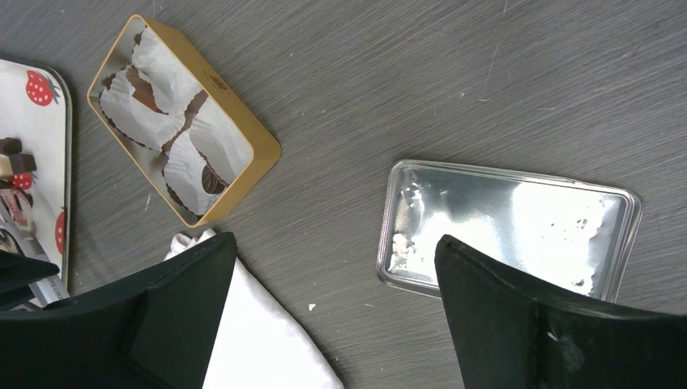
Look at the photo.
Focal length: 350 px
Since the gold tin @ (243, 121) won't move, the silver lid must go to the left in the image to meet it.
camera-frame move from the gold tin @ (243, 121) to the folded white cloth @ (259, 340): 0.3 cm to the right, 22.8 cm down and 5.1 cm forward
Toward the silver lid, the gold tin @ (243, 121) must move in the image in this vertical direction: down.
